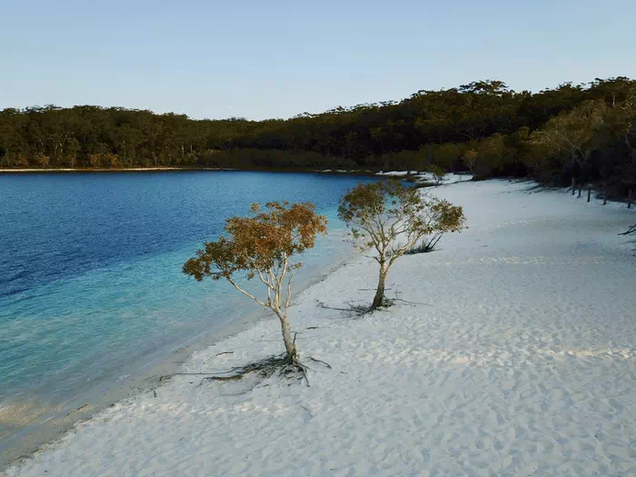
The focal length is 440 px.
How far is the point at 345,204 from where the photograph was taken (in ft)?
54.8

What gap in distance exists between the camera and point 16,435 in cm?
935

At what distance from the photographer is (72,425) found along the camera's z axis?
9.53 m

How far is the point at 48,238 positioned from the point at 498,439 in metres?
37.9

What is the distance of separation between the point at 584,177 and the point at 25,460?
1992 inches

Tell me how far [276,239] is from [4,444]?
6.84 metres

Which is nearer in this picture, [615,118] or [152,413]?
[152,413]

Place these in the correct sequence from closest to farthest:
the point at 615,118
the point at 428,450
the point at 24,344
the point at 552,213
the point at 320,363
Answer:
the point at 428,450 → the point at 320,363 → the point at 24,344 → the point at 552,213 → the point at 615,118

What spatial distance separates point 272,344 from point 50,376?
590cm

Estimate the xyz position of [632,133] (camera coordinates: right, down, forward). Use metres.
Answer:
(25.44, -8.49, 34.27)

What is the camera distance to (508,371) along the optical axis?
31.2 ft

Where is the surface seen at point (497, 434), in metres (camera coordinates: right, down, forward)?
(3.09, 3.36, 7.37)

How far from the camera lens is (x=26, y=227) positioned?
40.1m

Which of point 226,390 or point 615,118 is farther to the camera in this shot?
point 615,118

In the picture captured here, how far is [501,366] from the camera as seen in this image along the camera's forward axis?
9.79 m

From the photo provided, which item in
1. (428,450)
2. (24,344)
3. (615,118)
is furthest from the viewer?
(615,118)

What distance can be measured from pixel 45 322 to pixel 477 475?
15.8m

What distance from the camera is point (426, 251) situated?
2446 centimetres

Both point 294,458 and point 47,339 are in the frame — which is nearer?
point 294,458

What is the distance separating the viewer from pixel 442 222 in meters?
15.7

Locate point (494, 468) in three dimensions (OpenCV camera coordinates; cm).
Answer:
(268, 349, 652)

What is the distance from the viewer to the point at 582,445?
22.5 ft

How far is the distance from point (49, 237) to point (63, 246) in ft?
17.3
